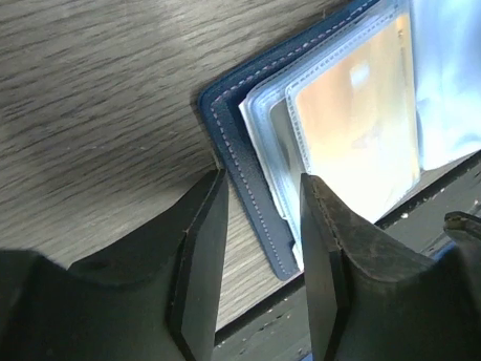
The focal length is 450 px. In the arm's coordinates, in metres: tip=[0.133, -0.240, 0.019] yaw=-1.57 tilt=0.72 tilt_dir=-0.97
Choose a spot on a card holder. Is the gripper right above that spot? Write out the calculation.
Card holder: pixel (221, 98)
Where the gripper would land: (251, 174)
Error right in the image: about -0.009 m
Error up in the image: about 0.030 m
Image right, in the arm's axes = (cos(yaw), sin(yaw)) = (cos(-1.57), sin(-1.57)) = (0.001, -1.000)
Image up, in the arm's axes = (-sin(yaw), cos(yaw)) = (1.000, 0.001)
Move = error right * image right + error up * image up = -0.009 * (0.001, -1.000) + 0.030 * (1.000, 0.001) = (0.030, 0.009) m
Goal = tip + move = (0.133, -0.240) + (0.030, 0.009) = (0.163, -0.231) m
Length of the move = sqrt(0.030^2 + 0.009^2) = 0.031 m
Lined up (within 0.02 m)? 0.031 >= 0.02, so no
